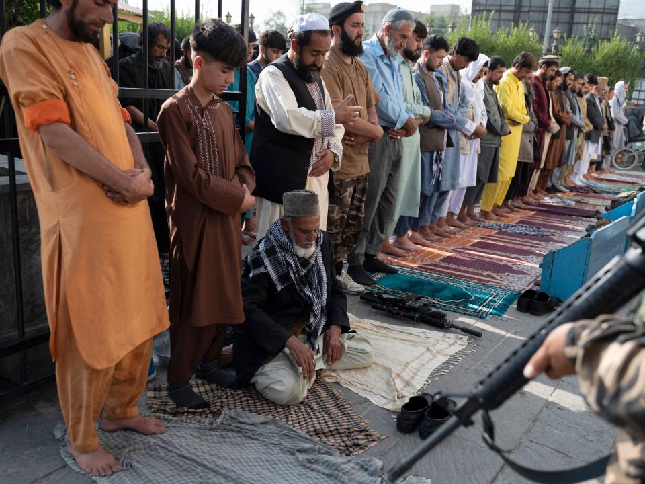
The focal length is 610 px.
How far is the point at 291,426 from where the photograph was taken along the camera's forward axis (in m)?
2.80

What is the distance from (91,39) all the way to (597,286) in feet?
6.02

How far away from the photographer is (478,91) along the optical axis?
22.4 ft

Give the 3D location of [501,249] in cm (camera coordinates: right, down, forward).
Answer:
(192, 8, 657)

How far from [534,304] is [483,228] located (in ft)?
10.2

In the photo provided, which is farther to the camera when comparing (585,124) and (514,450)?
(585,124)

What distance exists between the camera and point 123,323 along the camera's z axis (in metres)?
2.32

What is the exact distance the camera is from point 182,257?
2.82m

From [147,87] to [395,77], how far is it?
270 cm

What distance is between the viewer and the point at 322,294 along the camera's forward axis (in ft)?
10.7

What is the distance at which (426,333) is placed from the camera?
13.1 ft

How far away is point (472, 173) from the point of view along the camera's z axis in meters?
7.06

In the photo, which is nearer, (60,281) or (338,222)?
(60,281)

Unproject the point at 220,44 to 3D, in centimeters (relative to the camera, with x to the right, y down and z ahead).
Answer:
(-44, -86, 264)

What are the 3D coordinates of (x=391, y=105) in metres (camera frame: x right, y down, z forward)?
(0.56, -1.11, 4.98)

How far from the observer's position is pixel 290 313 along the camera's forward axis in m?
3.25

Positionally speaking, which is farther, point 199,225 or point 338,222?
point 338,222

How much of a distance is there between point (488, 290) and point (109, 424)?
339 centimetres

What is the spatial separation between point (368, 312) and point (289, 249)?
1.33 metres

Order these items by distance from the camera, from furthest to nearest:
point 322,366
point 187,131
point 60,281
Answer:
point 322,366
point 187,131
point 60,281

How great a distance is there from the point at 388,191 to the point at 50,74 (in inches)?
140

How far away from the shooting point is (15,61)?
2029 millimetres

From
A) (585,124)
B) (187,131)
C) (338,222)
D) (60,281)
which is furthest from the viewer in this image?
(585,124)
